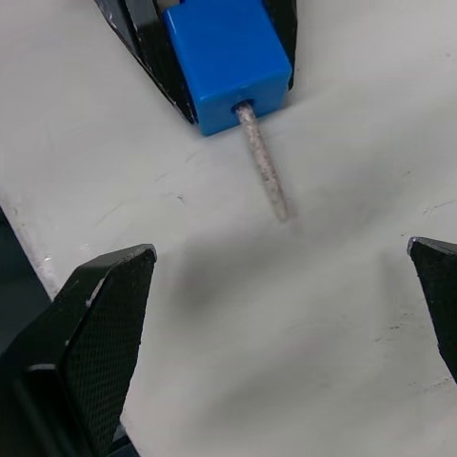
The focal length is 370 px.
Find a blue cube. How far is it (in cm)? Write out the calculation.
Position in the image: (233, 61)
Edges: (182, 72), (278, 40)
Size in pixels = √((278 − 182)² + (72 − 40)²) = 101 px
True size ≈ 2.9 cm
Distance = focal length × true size / size in pixels = 370 × 2.9 / 101 = 10.6 cm
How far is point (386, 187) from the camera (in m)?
0.123
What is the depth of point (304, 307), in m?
0.117
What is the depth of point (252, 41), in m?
0.105
